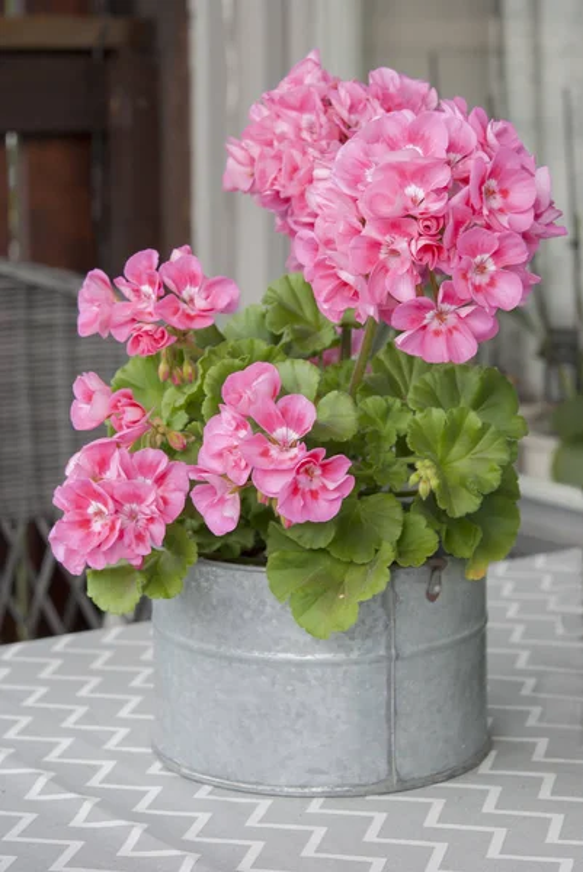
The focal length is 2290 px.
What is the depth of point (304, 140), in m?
1.56
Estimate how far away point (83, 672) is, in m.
1.83
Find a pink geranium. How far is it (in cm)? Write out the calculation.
Position in the image: (117, 506)
Opposite edges: (55, 555), (175, 461)
Apparent size = sqrt((175 - 55)^2 + (555 - 461)^2) = 152 px
Real size ≈ 9.9 cm
Distance = focal length * real size / apparent size = 2290 * 9.9 / 152 = 149.2 cm
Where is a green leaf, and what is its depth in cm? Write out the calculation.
Position in the image: (326, 587)
Opposite edges: (271, 589), (387, 583)
Apparent size = sqrt((387 - 271)^2 + (589 - 583)^2) = 116 px
Real size ≈ 7.6 cm
Distance = focal length * real size / apparent size = 2290 * 7.6 / 116 = 150.0 cm
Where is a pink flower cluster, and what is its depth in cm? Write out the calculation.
Position in the image: (399, 204)
Opposite edges: (256, 105), (527, 294)
Apparent size = sqrt((527 - 256)^2 + (294 - 105)^2) = 330 px
Real size ≈ 21.0 cm
Distance = focal length * real size / apparent size = 2290 * 21.0 / 330 = 145.7 cm
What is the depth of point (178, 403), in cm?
154.5
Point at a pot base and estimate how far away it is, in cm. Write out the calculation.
Position in the image: (320, 789)
Opposite edges: (169, 769), (489, 752)
Apparent size = sqrt((489 - 169)^2 + (769 - 752)^2) = 320 px
Real size ≈ 21.8 cm
Distance = focal length * real size / apparent size = 2290 * 21.8 / 320 = 156.0 cm
